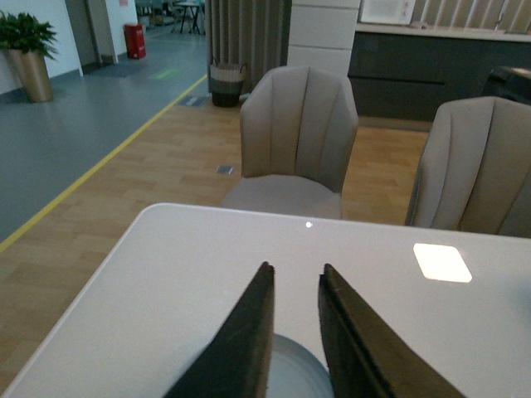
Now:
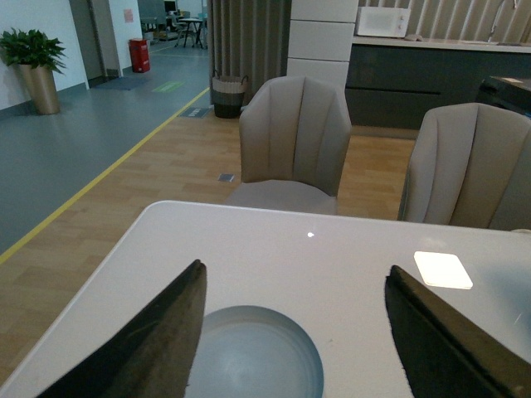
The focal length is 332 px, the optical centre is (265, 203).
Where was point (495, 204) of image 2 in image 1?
[509, 203]
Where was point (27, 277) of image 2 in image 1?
[19, 274]
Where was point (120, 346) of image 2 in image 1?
on the gripper
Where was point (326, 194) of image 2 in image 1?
[330, 190]
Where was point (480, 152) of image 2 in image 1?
[495, 148]
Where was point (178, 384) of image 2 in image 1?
on the gripper
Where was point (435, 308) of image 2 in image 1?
on the gripper
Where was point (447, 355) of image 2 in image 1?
on the gripper
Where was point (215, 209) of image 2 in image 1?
[216, 211]
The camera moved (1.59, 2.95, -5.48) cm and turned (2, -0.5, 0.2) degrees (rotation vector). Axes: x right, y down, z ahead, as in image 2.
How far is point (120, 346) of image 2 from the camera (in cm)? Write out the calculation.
Same point in image 1: it moves with the camera, so can't triangulate
Depth by eye ≈ 6.5 cm
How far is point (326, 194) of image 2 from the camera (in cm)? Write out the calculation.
Same point in image 1: (330, 190)
Lens distortion: small
With the camera's turn undone = (330, 190) rotated by (-2, 0.5, -0.2) degrees = (333, 201)
Disparity in x = 333 - 326 = 7 px, too small to triangulate
Depth by eye ≈ 131.4 cm
